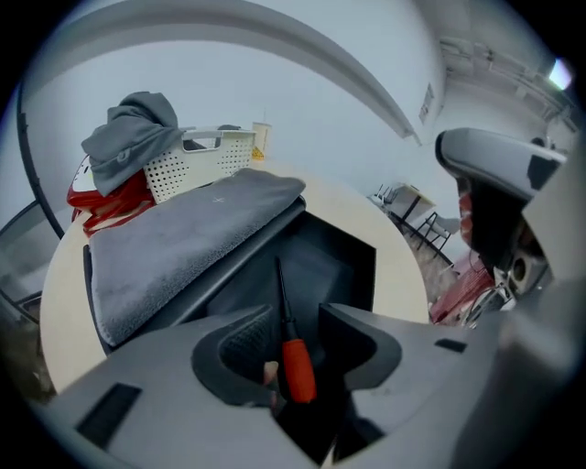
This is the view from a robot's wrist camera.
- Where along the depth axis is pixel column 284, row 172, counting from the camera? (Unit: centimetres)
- Somewhere near 50 cm.
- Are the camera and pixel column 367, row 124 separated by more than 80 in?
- Nope.
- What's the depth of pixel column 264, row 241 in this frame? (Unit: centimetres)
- The camera is 13 cm from pixel column 264, row 241.
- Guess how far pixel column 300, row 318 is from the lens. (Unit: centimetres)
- Pixel column 300, row 318 sits about 15 cm away.
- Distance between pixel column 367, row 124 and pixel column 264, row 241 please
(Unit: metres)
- ~1.44 m
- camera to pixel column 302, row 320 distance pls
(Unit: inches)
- About 6 in from the camera.
